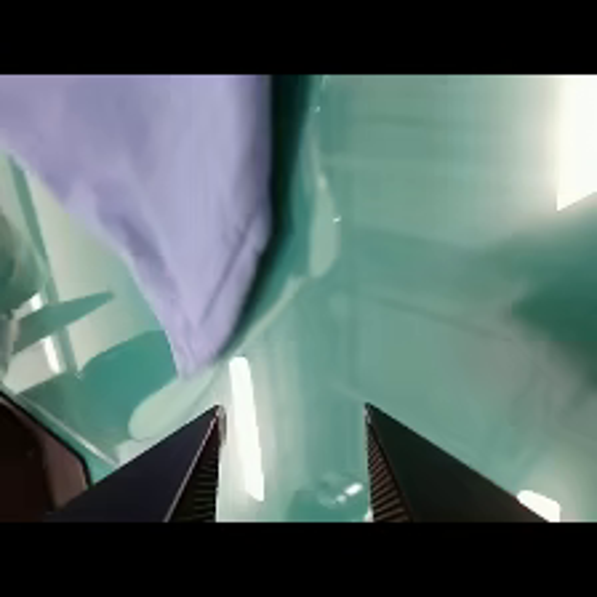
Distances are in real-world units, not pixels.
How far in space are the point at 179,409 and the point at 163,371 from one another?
2.4cm

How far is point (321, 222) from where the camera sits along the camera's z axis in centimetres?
21.9

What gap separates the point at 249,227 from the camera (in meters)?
0.235

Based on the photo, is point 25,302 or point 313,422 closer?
point 313,422

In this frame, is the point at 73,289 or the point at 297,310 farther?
the point at 73,289

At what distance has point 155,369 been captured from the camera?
35.6 cm

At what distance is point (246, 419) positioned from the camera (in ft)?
1.009

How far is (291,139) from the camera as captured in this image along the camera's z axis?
0.213m

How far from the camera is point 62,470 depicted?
558 millimetres

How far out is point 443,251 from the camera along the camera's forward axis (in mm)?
189

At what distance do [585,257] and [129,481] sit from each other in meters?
0.126

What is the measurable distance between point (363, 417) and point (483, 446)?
0.051 meters

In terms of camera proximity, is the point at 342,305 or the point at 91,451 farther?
the point at 91,451

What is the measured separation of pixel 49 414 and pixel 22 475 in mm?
78

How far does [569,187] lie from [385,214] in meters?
0.057

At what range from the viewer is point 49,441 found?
0.554 metres

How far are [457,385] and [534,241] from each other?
57 millimetres

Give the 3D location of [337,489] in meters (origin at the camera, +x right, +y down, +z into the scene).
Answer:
(0.035, 0.071, 0.275)

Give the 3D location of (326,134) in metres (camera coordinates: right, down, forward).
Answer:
(0.022, -0.065, 0.202)

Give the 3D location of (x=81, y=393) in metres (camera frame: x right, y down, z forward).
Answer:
(-0.135, 0.047, 0.462)

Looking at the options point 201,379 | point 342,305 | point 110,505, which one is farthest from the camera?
point 201,379

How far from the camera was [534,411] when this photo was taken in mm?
187

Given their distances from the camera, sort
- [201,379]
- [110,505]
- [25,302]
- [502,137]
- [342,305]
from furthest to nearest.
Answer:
1. [25,302]
2. [201,379]
3. [342,305]
4. [502,137]
5. [110,505]
